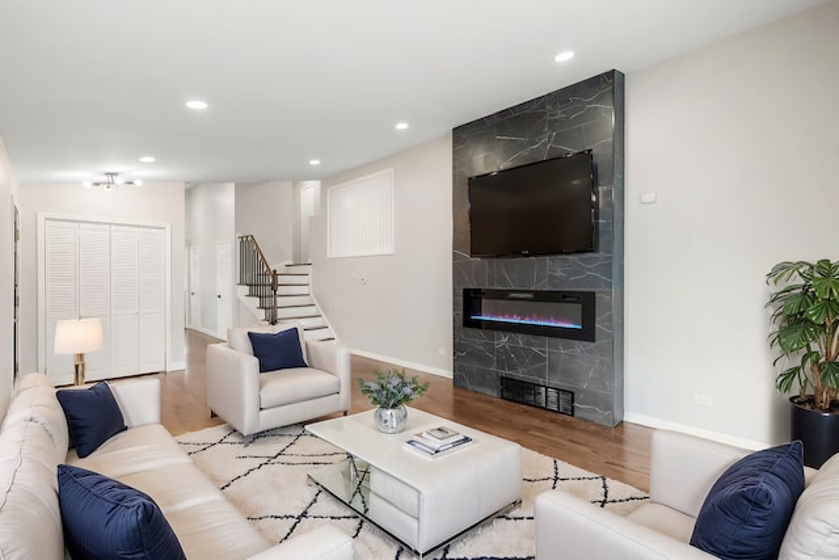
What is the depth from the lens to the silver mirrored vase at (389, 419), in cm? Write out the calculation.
Opposite edges: (374, 419), (408, 419)
Physical size parallel to the image plane ≈ 19.4 cm
Size in the image = 408 - 374 = 34 px
Focal length ≈ 450 px
Distance from the camera = focal length * physical size / size in the image = 450 * 19.4 / 34 = 256.8 cm
